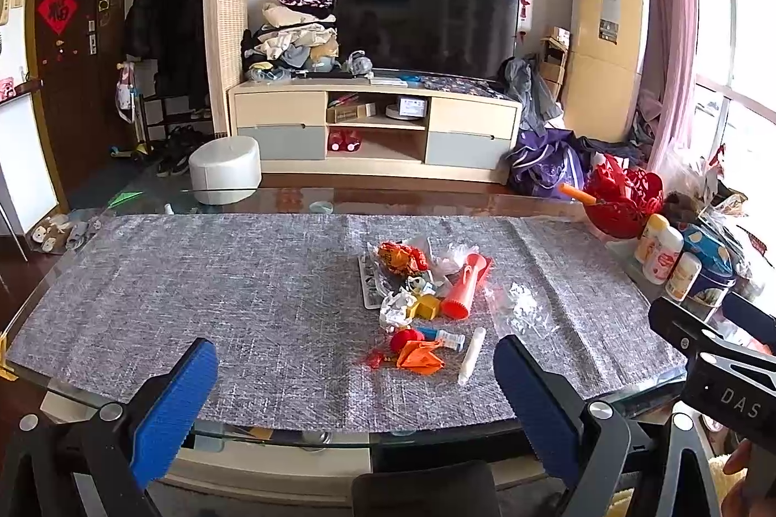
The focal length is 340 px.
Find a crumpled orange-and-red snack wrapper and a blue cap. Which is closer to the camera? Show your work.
Crumpled orange-and-red snack wrapper: at (402, 257), depth ≈ 44.2 cm
Blue cap: at (442, 337), depth ≈ 36.6 cm
Compare the depths: 36.6 < 44.2
Answer: blue cap
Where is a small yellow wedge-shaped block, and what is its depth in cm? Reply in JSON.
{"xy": [426, 306], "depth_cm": 40.6}
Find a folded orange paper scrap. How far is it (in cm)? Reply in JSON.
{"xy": [420, 357], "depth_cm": 34.3}
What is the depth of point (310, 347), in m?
0.371
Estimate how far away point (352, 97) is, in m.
1.650
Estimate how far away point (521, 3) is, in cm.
160.2
